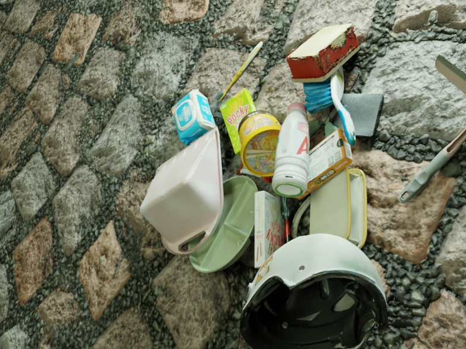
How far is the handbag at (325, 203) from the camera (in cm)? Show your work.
Opposite edges: (359, 169), (359, 247)
True size ≈ 15.6 cm
Size in pixels = 247 − 169 = 78 px
Focal length ≈ 540 px
Depth = focal length × true size / size in pixels = 540 × 15.6 / 78 = 108.0 cm
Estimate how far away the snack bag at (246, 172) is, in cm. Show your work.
Opposite edges: (238, 168), (270, 183)
True size ≈ 8.1 cm
Size in pixels = √((270 − 238)² + (183 − 168)²) = 35 px
Depth = focal length × true size / size in pixels = 540 × 8.1 / 35 = 125.0 cm
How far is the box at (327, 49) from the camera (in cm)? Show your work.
Opposite edges: (293, 79), (354, 29)
True size ≈ 16.7 cm
Size in pixels = √((354 − 293)² + (79 − 29)²) = 79 px
Depth = focal length × true size / size in pixels = 540 × 16.7 / 79 = 114.2 cm
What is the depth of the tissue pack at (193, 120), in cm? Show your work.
Opposite edges: (176, 128), (210, 105)
True size ≈ 10.5 cm
Size in pixels = √((210 − 176)² + (128 − 105)²) = 41 px
Depth = focal length × true size / size in pixels = 540 × 10.5 / 41 = 138.3 cm
